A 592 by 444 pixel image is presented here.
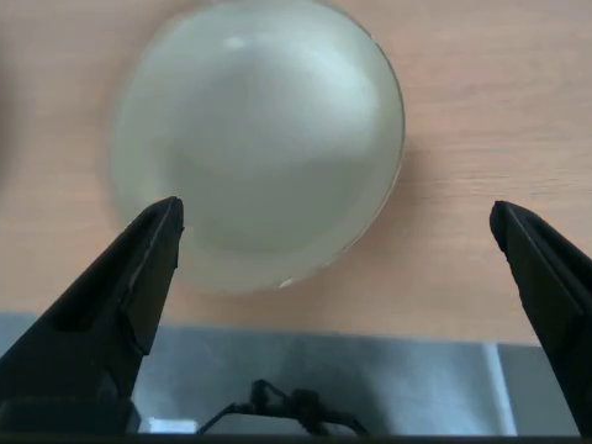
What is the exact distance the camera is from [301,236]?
0.208 m

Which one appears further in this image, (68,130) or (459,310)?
(68,130)

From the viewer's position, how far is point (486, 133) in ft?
0.658

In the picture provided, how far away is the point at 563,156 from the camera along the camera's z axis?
190mm

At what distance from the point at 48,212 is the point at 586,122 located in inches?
11.75

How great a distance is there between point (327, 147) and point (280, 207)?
4.1 centimetres

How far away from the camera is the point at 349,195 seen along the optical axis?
20.8cm

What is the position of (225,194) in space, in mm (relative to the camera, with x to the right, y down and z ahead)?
(-39, -15, 223)

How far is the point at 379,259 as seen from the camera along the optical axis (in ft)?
0.642

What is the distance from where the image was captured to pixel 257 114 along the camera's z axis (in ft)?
0.757

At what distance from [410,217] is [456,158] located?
39 millimetres

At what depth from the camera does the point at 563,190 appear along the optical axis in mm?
186

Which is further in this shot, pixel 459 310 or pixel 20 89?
pixel 20 89

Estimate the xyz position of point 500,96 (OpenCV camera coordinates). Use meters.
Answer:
(0.106, -0.065, 0.204)

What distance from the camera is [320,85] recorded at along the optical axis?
0.222m

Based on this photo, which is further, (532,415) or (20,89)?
(20,89)

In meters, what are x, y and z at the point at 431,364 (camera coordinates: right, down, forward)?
(0.061, 0.065, 0.180)

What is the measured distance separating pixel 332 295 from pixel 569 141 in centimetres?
13.8

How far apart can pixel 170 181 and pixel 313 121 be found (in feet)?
0.287

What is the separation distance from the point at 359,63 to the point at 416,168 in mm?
62

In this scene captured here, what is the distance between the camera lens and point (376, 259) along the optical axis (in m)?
0.196
